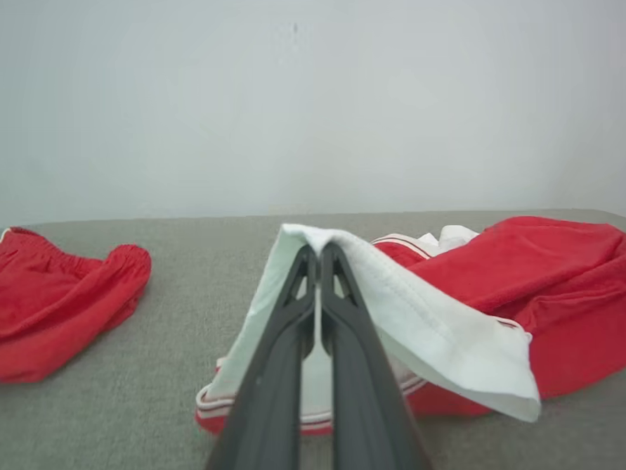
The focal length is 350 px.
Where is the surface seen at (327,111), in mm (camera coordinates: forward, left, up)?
(564, -22, 205)

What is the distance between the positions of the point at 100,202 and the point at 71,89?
6.77 inches

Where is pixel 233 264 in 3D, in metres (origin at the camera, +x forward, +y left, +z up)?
(0.327, 0.076, -0.028)

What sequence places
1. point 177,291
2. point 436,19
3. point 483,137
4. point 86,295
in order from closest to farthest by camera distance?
1. point 86,295
2. point 177,291
3. point 436,19
4. point 483,137

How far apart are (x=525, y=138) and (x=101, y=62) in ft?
2.486

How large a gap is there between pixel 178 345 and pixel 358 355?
203 millimetres

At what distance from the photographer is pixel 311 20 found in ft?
1.642

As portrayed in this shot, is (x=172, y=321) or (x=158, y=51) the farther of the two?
(x=158, y=51)

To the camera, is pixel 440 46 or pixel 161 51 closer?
pixel 161 51

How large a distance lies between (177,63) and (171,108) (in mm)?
65

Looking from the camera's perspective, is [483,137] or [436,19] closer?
[436,19]

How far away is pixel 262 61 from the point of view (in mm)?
509

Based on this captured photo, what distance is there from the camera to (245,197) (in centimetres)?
59.3

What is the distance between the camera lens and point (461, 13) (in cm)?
54.6

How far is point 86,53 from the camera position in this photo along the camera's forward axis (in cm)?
45.2

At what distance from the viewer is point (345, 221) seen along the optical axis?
0.459 m

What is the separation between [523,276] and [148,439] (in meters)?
0.276

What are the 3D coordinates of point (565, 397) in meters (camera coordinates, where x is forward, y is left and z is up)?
(0.233, -0.172, -0.111)

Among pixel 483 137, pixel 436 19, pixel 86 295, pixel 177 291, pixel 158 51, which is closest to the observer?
pixel 86 295

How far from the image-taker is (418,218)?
1.597 ft

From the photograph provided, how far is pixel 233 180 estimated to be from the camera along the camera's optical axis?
0.577 meters

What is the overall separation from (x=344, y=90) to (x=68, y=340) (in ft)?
1.650

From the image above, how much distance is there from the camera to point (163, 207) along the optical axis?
22.35 inches
